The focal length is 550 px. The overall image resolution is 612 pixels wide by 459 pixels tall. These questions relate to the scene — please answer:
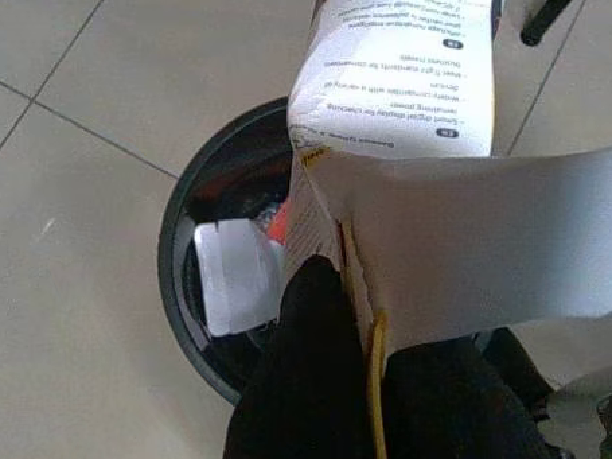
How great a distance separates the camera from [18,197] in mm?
654

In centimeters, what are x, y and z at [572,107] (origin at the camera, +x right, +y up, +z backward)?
(33.6, 15.4, -69.0)

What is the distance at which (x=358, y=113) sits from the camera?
130 millimetres

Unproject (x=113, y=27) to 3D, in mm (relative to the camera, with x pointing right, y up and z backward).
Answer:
(-243, 254, -699)

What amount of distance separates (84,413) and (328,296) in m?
0.616

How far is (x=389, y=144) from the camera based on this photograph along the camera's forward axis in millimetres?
133

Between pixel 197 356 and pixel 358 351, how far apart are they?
352 mm

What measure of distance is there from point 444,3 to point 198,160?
0.289 m

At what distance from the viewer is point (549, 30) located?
0.710 meters

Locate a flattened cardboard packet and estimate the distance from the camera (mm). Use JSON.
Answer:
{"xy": [410, 42], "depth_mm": 132}

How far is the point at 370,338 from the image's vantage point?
6.3 centimetres

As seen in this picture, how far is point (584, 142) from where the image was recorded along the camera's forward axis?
26.81 inches

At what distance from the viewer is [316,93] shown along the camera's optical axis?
0.447 feet

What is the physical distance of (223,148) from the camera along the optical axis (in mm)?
410

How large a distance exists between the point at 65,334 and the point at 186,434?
179 mm

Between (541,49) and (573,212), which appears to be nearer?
(573,212)

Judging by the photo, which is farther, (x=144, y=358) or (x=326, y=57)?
(x=144, y=358)

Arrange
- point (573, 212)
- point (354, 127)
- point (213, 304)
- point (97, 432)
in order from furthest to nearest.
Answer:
point (97, 432) → point (213, 304) → point (354, 127) → point (573, 212)
